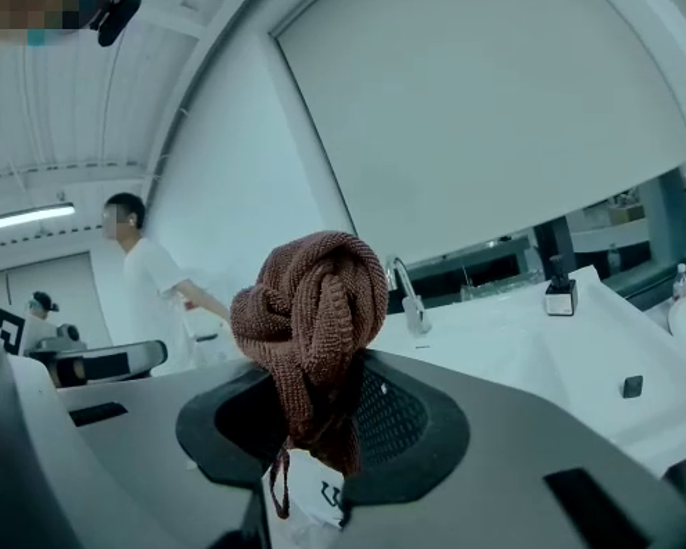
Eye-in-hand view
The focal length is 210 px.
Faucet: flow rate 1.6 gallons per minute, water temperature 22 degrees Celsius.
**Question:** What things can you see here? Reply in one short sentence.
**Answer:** I can see a brown cloth, a gripper, a faucet, a white sink, a dark bottle, a window blind and a person in a white shirt.

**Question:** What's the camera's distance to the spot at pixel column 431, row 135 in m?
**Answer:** 0.646 m

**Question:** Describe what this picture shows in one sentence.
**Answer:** A gripper holds a bunched-up brown cloth near a white sink with a faucet, while a person in a white shirt stands in the background.

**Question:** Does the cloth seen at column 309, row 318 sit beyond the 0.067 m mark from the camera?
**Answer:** yep

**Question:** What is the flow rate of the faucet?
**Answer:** The faucet's flow rate is 1.6 gallons per minute.

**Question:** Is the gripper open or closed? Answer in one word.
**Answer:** Closed

